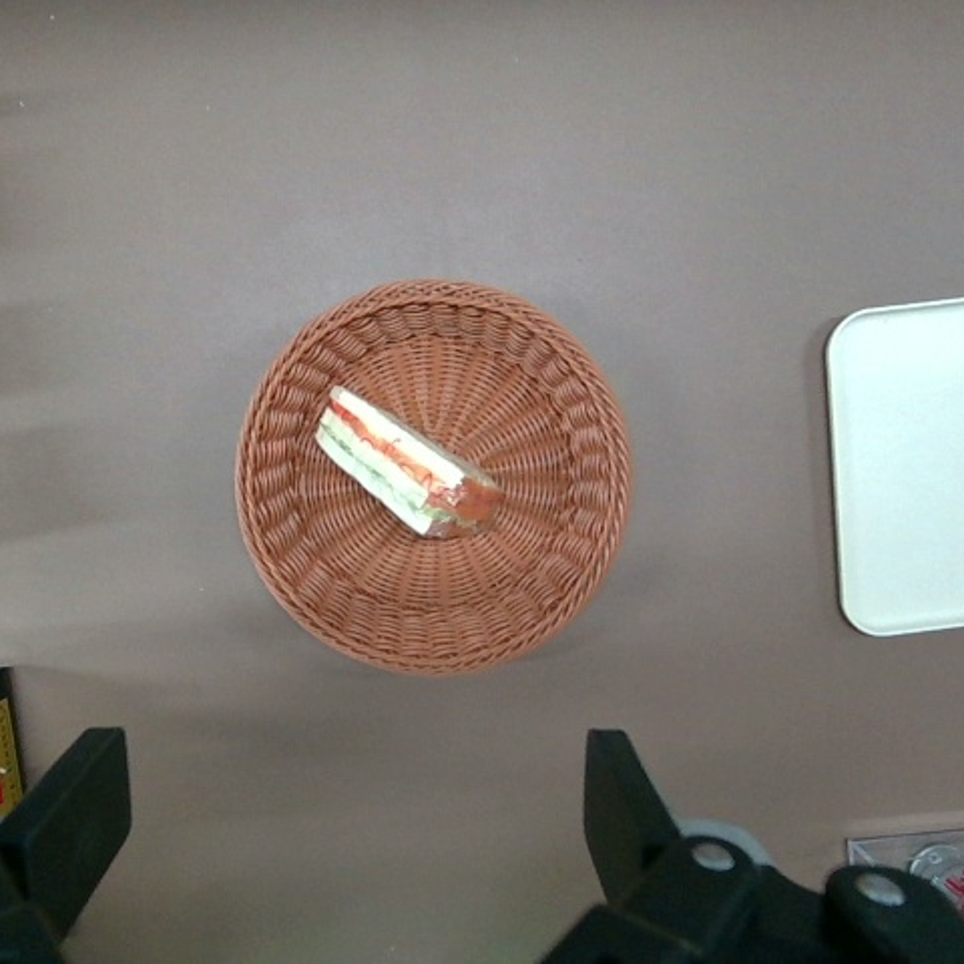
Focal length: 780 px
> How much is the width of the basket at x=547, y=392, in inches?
11.5 in
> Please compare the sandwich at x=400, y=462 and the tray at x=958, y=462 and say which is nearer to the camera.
the sandwich
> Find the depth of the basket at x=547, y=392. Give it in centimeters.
60.0 cm
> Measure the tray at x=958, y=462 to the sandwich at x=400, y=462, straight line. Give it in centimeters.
46.1 cm
